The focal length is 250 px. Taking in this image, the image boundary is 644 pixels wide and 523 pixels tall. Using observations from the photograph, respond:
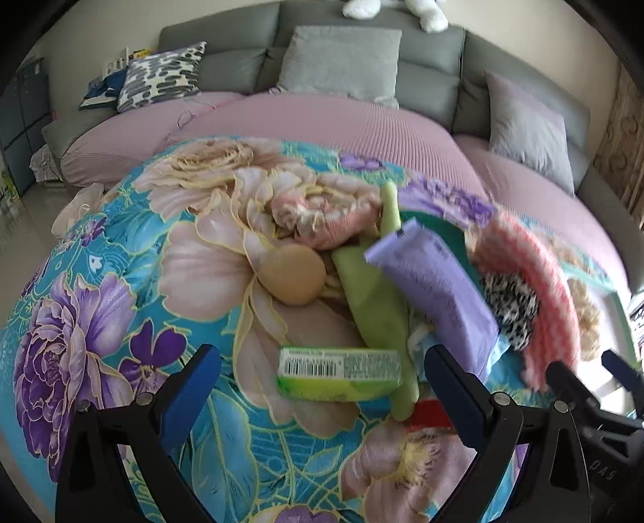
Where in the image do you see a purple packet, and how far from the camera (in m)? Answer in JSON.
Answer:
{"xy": [439, 286], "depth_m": 0.110}

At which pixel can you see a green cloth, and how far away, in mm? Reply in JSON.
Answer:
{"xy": [374, 306], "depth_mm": 147}

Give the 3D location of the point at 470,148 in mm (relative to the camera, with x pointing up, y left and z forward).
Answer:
(407, -471, 598)

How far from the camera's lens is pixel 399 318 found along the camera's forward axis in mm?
136

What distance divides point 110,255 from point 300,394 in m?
0.230

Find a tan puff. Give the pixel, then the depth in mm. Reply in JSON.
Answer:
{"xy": [294, 278], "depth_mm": 180}

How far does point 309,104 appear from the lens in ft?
1.697

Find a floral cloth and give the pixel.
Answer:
(101,258)

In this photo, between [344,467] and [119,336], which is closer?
[344,467]

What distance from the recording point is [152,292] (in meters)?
0.172

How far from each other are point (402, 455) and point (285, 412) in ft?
0.268

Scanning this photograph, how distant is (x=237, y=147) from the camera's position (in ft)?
1.086

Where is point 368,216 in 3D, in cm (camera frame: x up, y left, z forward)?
(5.0, -3.9, 19.7)

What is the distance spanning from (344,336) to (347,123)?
0.457 metres

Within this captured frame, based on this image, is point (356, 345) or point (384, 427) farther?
point (356, 345)

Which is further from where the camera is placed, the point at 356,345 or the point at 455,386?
the point at 356,345

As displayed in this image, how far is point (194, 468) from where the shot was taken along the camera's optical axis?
4.04 inches

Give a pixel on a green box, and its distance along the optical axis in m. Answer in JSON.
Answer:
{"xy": [338, 374], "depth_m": 0.114}

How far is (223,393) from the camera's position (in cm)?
13.7

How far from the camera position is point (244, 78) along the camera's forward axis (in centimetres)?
74.1

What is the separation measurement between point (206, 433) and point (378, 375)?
0.111m

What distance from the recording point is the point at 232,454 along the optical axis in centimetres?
11.4
